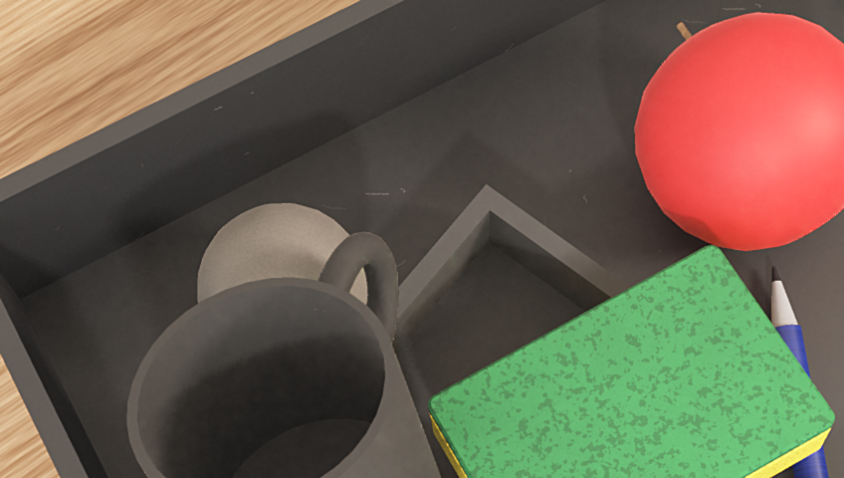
distance from the mug @ (284, 381) to the sponge @ (642, 390) (cm):
11
the sponge @ (642, 390) distance from viewpoint (cm):
50
Distance (pixel (542, 323), pixel (569, 86)) (cm):
9
the mug @ (284, 381) camera distance (cm):
51
lens-to-pixel (839, 248) distance (cm):
58
pixel (117, 142) range from camera (cm):
52
